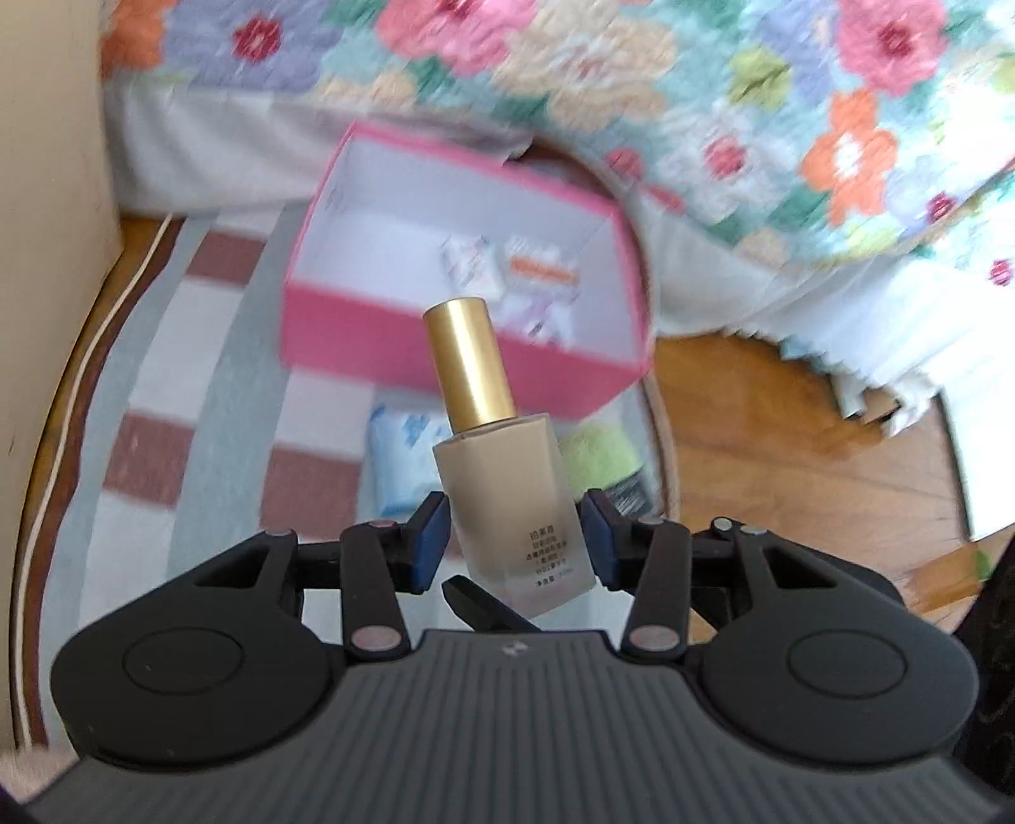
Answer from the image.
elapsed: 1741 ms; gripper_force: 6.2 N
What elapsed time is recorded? 1741 ms
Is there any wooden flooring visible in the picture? Yes, on the right side.
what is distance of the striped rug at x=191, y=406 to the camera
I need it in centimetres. 30.1 centimetres
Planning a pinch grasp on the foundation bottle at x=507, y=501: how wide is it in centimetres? 3.8 centimetres
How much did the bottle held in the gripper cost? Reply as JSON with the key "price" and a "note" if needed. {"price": null, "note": "The photo doesn't show what the bottle cost."}
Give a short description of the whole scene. A black and grey gripper holds a beige bottle with a gold cap above a striped, checked rug. Beyond it sits an open pink box with a few small packets inside, next to a bright floral bed covering. A light blue packet and a green item lie on the rug by the box, and wooden floor shows to the right.
